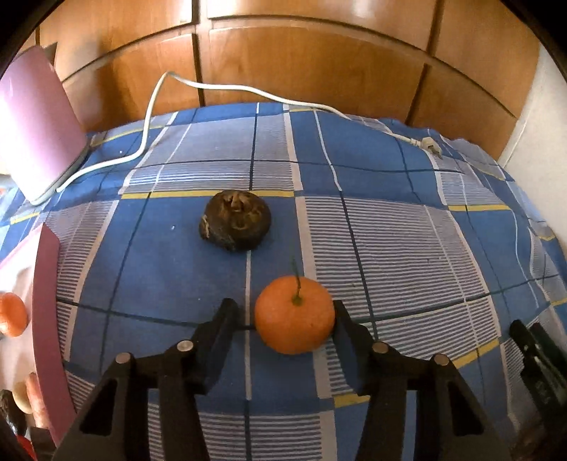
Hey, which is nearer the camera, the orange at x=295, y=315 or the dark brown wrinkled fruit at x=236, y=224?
orange
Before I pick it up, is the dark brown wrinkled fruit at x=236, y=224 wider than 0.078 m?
no
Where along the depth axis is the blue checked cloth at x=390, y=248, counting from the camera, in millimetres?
155
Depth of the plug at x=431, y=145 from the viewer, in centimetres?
23.7
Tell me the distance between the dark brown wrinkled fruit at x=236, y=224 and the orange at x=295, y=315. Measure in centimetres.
6.9
